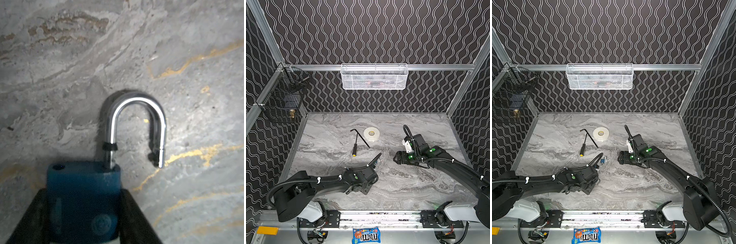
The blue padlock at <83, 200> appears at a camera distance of 3.3 inches.
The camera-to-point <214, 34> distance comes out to 3.7 inches.
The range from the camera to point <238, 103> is 4.1 inches.
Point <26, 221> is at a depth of 2.7 inches.
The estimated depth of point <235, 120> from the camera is 4.1 inches.
